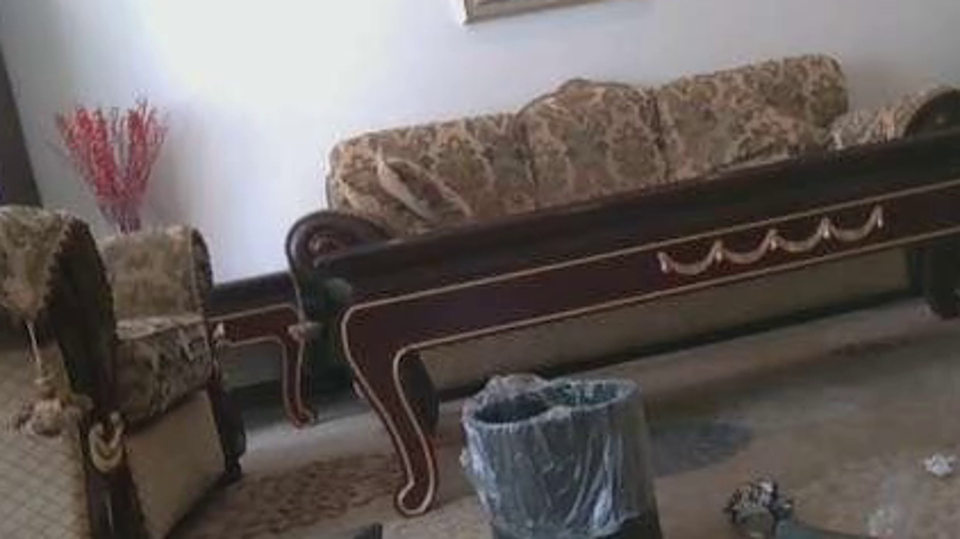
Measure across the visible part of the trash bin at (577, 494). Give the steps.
Real size: about 20.2 cm
Endpoints: (488, 511), (651, 481)
Size in the image = sqrt((651 - 488)^2 + (511 - 481)^2) = 166 px
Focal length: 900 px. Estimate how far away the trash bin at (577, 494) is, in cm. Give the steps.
Distance = focal length * real size / size in the image = 900 * 20.2 / 166 = 109.5 cm
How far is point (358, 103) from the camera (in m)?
3.610
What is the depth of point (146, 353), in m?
1.664
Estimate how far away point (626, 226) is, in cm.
167.5
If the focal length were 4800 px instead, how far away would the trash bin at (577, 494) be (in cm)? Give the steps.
Distance = focal length * real size / size in the image = 4800 * 20.2 / 166 = 584.1 cm
